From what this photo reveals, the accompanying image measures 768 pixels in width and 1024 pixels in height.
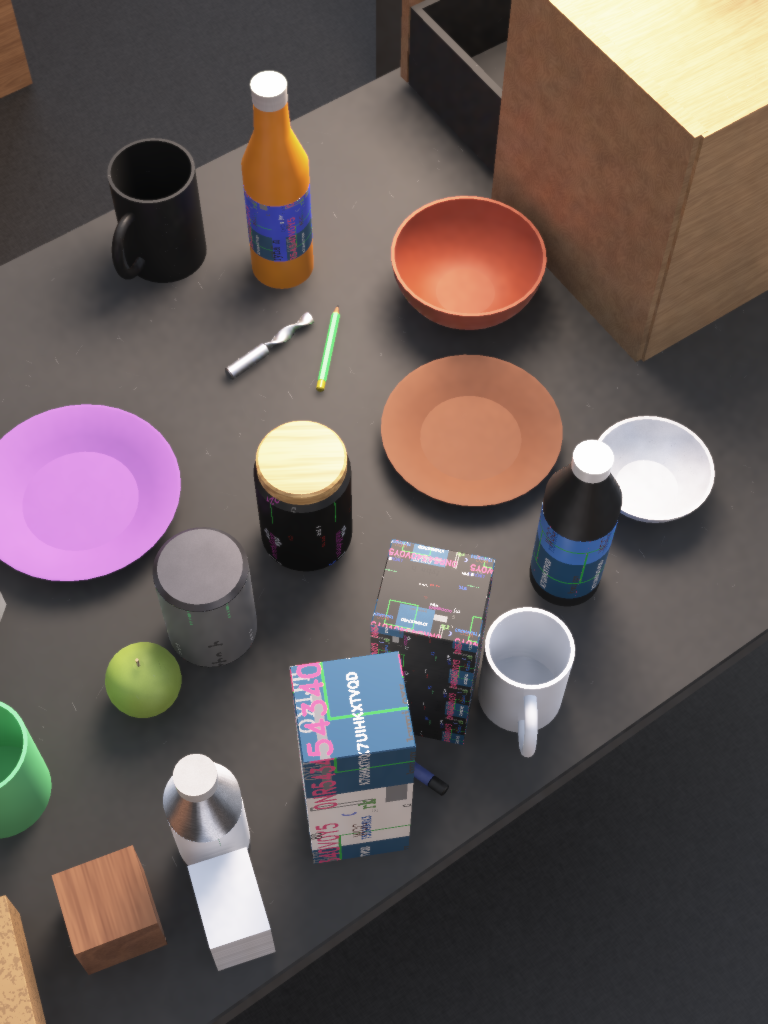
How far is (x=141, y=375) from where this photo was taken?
1.350 metres

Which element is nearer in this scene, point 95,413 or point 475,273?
point 95,413

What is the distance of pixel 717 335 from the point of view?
54.29 inches

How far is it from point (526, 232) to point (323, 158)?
0.245 meters

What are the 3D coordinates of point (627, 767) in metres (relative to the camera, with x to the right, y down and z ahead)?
(0.344, 0.361, 2.063)

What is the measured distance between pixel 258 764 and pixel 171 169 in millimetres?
576

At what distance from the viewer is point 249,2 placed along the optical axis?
285.7cm

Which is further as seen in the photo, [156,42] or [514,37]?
[156,42]

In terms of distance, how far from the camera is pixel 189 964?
3.542 ft

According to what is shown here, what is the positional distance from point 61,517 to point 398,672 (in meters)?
0.430

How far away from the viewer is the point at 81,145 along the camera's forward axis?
2.660 m

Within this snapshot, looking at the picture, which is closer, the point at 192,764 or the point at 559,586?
the point at 192,764

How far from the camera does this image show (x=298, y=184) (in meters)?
1.293

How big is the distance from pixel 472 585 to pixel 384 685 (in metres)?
0.114

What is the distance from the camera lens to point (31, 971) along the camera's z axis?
3.494ft

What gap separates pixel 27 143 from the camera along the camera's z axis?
2.662m

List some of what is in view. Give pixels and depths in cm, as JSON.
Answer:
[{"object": "block", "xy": [231, 909], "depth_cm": 103.6}, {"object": "bottle", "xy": [205, 810], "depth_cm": 100.7}]

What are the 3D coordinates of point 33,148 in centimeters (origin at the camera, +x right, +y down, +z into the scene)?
(-63.8, -66.1, 265.6)
